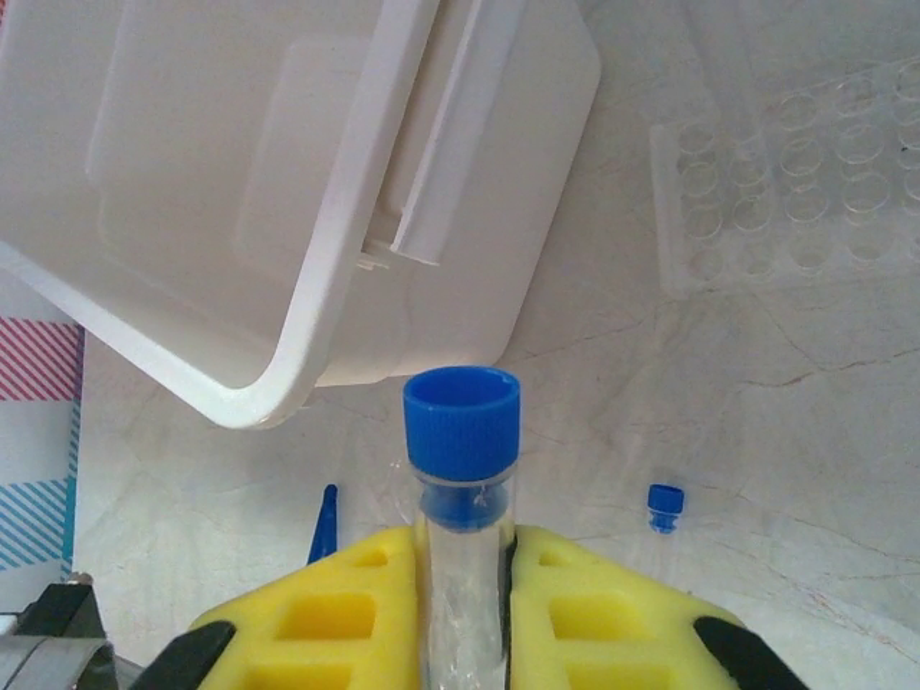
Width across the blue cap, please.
Best guess: 1.5 centimetres.
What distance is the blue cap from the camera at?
Maybe 7.0 centimetres.
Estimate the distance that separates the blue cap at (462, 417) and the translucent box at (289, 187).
It comes to 40.7 centimetres.
